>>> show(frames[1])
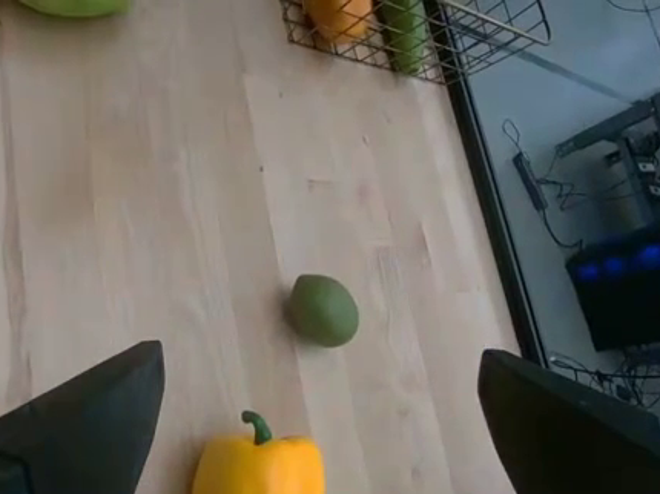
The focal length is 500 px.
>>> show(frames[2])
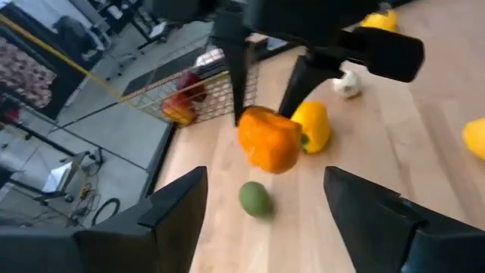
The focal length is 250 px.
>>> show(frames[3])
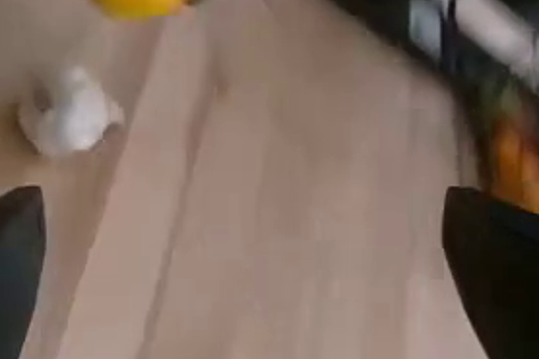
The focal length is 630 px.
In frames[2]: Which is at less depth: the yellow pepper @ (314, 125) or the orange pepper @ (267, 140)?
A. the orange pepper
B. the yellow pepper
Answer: A
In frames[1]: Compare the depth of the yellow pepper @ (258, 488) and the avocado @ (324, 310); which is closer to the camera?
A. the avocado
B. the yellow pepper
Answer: B
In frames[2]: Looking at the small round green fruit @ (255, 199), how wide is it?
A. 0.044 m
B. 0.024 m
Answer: A
